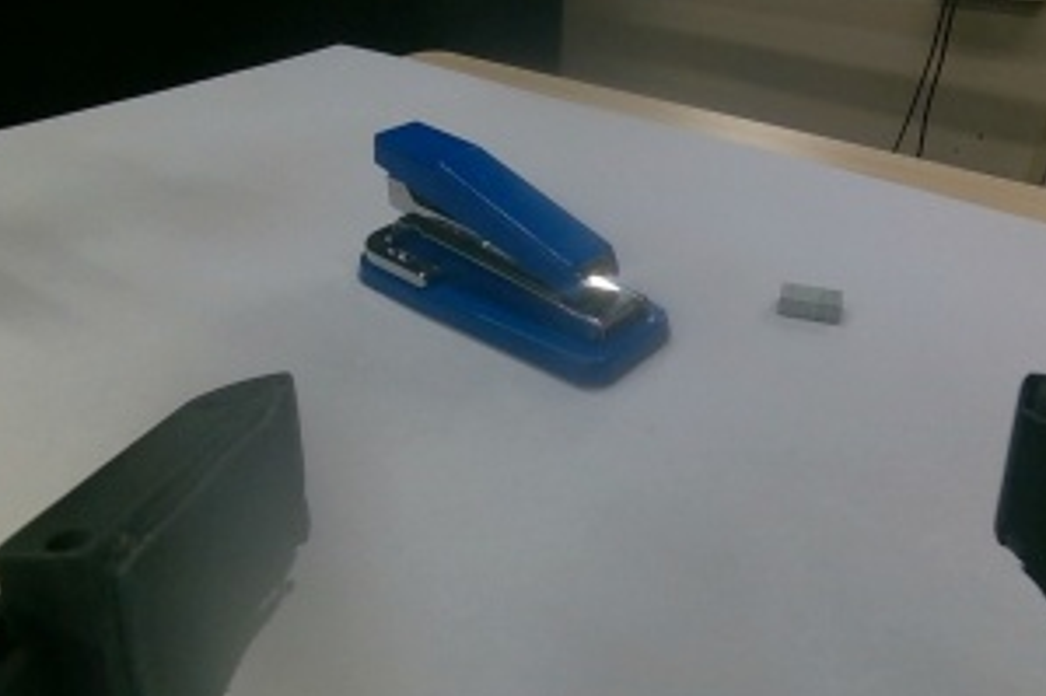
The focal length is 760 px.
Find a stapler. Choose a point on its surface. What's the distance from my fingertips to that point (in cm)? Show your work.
Where the fingertips would meet: at (639, 410), depth ≈ 11.2 cm
Stapler: at (484, 257), depth ≈ 29.1 cm
Ahead = object depth - fingertip depth = 29.1 - 11.2 = 17.9 cm
Right of the fingertips ≈ -4.5 cm
Down from the fingertips ≈ -4.6 cm
Total distance = √(ahead² + right² + down²) = √(17.9² + (-4.5)² + (-4.6)²) = 19.0 cm
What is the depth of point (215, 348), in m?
0.283
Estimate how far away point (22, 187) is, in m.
0.402
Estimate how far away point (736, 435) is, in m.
0.243
